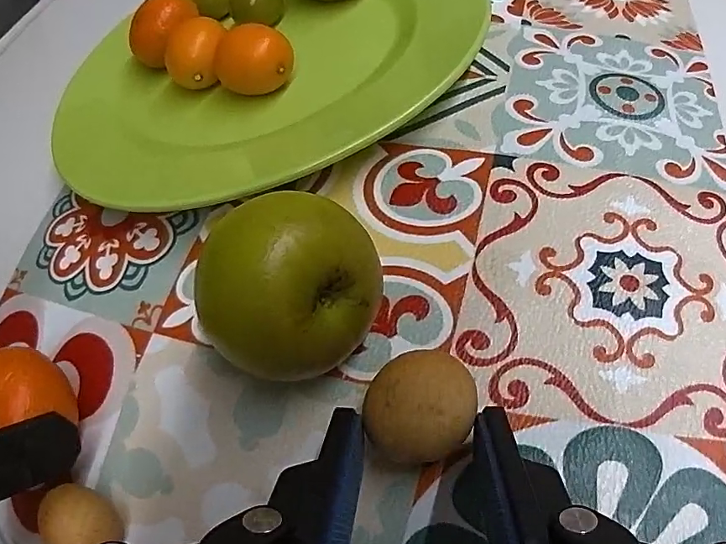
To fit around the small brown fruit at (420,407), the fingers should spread 3 centimeters.
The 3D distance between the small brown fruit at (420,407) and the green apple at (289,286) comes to 4 centimeters.
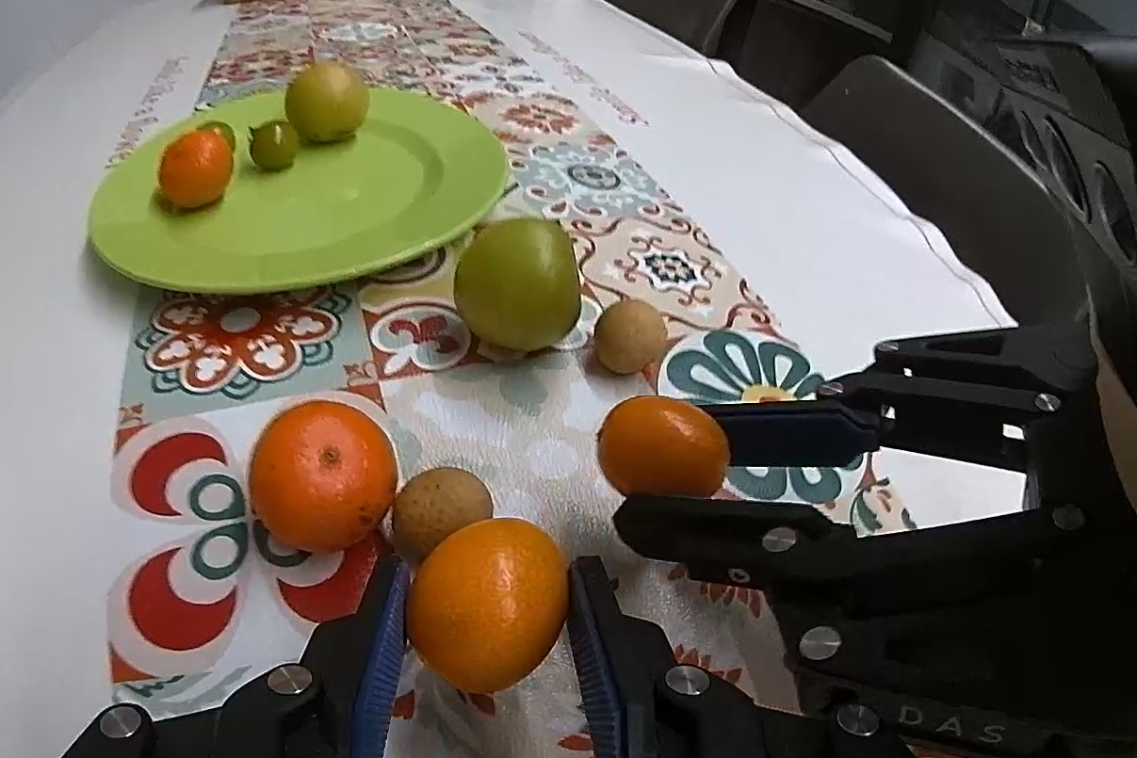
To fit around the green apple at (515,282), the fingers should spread 4 centimeters.
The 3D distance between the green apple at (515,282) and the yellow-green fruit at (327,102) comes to 19 centimeters.
